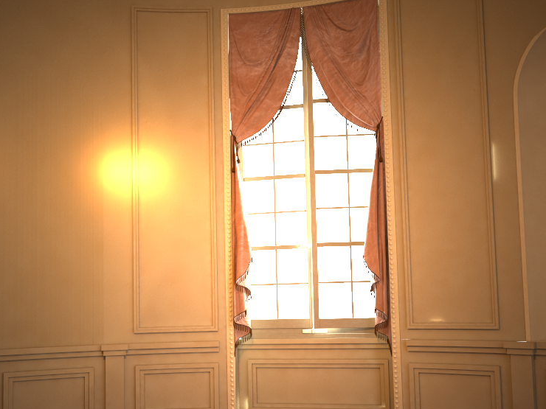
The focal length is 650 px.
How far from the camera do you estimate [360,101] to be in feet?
18.0

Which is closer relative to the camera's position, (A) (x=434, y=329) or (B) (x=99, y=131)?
(A) (x=434, y=329)

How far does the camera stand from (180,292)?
547cm

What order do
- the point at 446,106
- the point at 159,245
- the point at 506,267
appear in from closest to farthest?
the point at 506,267, the point at 446,106, the point at 159,245

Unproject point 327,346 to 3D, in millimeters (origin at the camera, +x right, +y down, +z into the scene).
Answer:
(459, 1205, 5479)

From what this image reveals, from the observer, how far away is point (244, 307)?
5396mm

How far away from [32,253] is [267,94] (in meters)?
2.34

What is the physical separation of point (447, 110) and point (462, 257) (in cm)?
114

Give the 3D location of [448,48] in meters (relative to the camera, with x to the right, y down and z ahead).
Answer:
(1.36, -1.21, 5.19)

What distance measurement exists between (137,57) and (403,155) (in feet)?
7.91

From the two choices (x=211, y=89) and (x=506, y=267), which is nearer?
(x=506, y=267)

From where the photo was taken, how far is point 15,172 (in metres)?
5.23

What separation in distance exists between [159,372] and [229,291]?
0.88 meters

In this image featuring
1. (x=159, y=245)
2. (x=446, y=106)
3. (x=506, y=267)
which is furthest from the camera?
(x=159, y=245)

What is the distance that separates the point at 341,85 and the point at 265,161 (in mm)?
928

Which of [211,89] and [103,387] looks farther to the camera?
[211,89]

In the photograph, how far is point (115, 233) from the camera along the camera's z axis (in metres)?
5.44

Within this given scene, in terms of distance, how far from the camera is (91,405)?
5158 millimetres

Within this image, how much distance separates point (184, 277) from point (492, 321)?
8.13 ft

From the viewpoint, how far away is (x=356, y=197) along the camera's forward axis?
557 centimetres

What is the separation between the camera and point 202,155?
5.65 metres

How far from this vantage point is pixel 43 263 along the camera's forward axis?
522cm

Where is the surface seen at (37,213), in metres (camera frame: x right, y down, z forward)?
(-1.90, 0.07, 5.26)
